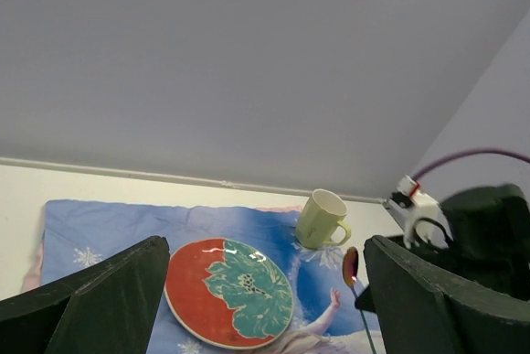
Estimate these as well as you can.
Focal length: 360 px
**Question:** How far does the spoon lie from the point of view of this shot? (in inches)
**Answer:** 20.1 inches

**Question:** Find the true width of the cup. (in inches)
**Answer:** 4.1 inches

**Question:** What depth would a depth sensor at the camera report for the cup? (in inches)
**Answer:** 28.0 inches

